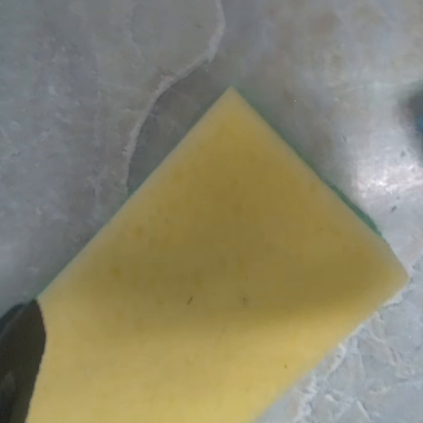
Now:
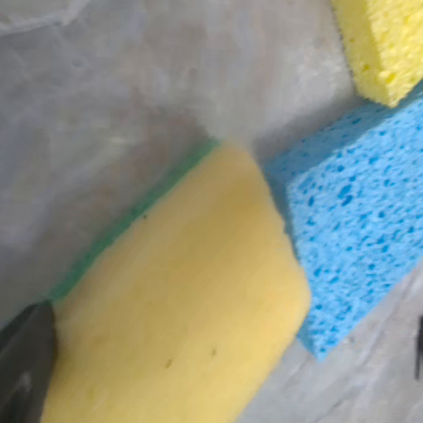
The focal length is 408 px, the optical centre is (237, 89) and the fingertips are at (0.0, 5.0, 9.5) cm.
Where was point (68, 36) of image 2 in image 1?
[215, 68]
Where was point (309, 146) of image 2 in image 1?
out of view
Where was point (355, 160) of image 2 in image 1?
out of view
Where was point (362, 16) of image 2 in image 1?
out of view
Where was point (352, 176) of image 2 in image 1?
out of view
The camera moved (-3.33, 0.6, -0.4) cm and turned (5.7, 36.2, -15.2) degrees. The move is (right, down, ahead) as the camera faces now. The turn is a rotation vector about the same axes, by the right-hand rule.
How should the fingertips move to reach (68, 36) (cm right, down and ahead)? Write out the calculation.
Same point in image 1: (215, 68)
Lens distortion: small
Without the rotation = (215, 68) rotated by (-5.7, -36.2, 15.2) degrees = (-90, 61)
Shift in x = -90 - 68 = -158 px
Pixels from centre = -90 - 237 = -327 px
Depth = (focal length · move right - pixels from centre · move ahead) / shift = (408 · (-3.33) - (-327) · (-0.4)) / (-158) = (-1358.64 - 130.8) / (-158) = -1489.44 / (-158) = 9.4 cm
Right of the camera = (x - centre x) · depth / focal length = (68 - 237) · 9.4 / 408 = -3.9 cm
Down from the camera = (y - centre y) · depth / focal length = (36 - 89) · 9.4 / 408 = -1.2 cm
From the fingertips = (right, down, depth) - fingertips = (-3.9, -1.2, 9.4) - (0.0, 5.0, 9.5) = (-3.9, -6.2, -0.1) cm
Between the fingers? no
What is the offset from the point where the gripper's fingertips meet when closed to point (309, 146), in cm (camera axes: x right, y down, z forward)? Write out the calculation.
Same point in image 1: out of view, so can't triangulate
Depth by eye ≈ 14.2 cm
Right of the camera = (x - centre x) · depth / focal length = (309 - 237) · 14.2 / 408 = 2.5 cm
Down from the camera = (y - centre y) · depth / focal length = (146 - 89) · 14.2 / 408 = 2.0 cm
From the fingertips = (right, down, depth) - fingertips = (2.5, 2.0, 14.2) - (0.0, 5.0, 9.5) = (2.5, -3.0, 4.7) cm
Between the fingers? no
